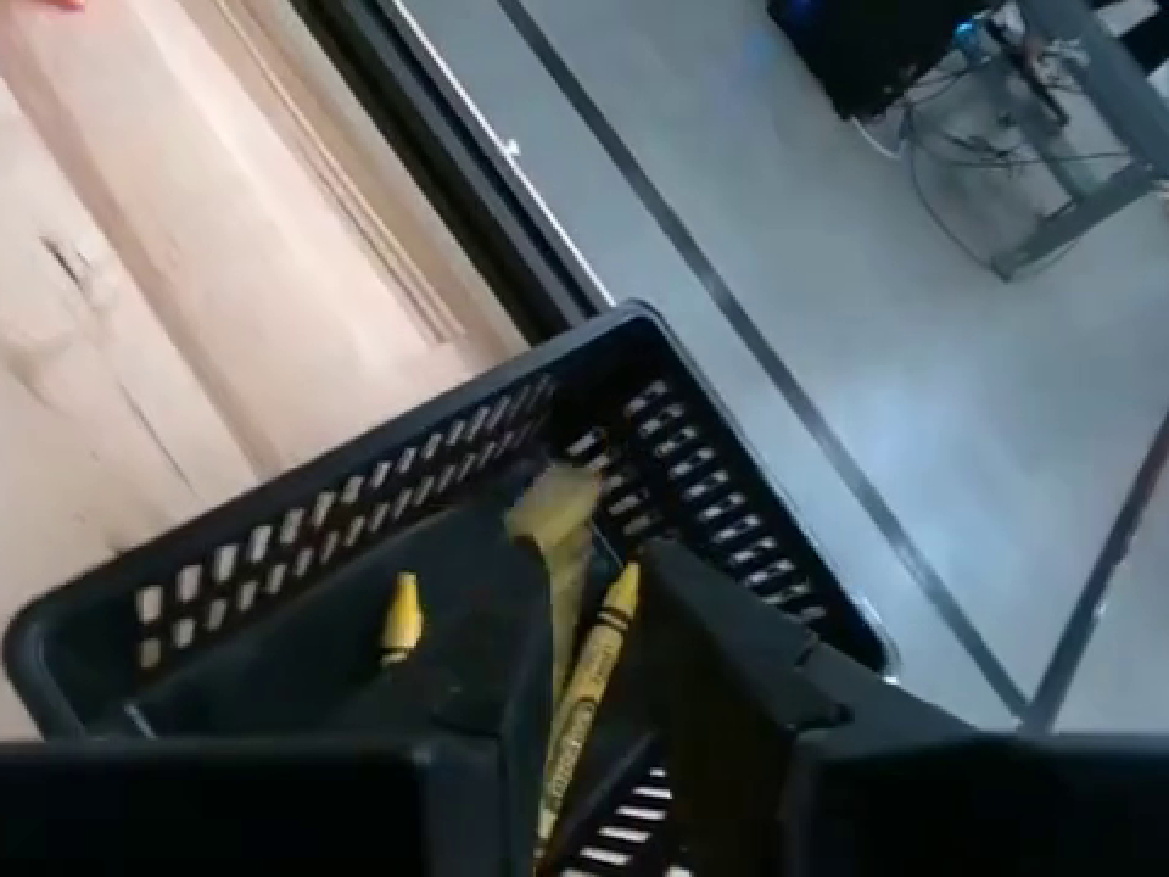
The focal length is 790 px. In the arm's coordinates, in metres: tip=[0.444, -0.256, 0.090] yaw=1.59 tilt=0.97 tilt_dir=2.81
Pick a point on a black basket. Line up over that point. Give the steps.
Black basket: pixel (344, 573)
Where the gripper would land: (390, 698)
Offset right in the picture ≈ -0.014 m
Offset up in the picture ≈ 0.026 m
Picture right, in the arm's axes = (cos(yaw), sin(yaw)) = (cos(1.59), sin(1.59)) = (-0.019, 1.000)
Picture up, in the arm's axes = (-sin(yaw), cos(yaw)) = (-1.000, -0.019)
Move = offset right * picture right + offset up * picture up = -0.014 * (-0.019, 1.000) + 0.026 * (-1.000, -0.019) = (-0.026, -0.014) m
Goal = tip + move = (0.444, -0.256) + (-0.026, -0.014) = (0.418, -0.270) m
Length of the move = sqrt((-0.026)^2 + (-0.014)^2) = 0.030 m
Already lined up (within 0.02 m)? 0.030 >= 0.02, so no
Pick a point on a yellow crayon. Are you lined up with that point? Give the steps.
Yellow crayon: pixel (588, 671)
Where the gripper would land: (390, 698)
Offset right in the picture ≈ 0.050 m
Offset up in the picture ≈ 0.010 m
Picture right, in the arm's axes = (cos(yaw), sin(yaw)) = (cos(1.59), sin(1.59)) = (-0.019, 1.000)
Picture up, in the arm's axes = (-sin(yaw), cos(yaw)) = (-1.000, -0.019)
Move = offset right * picture right + offset up * picture up = 0.050 * (-0.019, 1.000) + 0.010 * (-1.000, -0.019) = (-0.011, 0.050) m
Goal = tip + move = (0.444, -0.256) + (-0.011, 0.050) = (0.433, -0.206) m
Length of the move = sqrt((-0.011)^2 + 0.050^2) = 0.051 m
Lined up (within 0.02 m)? 0.051 >= 0.02, so no
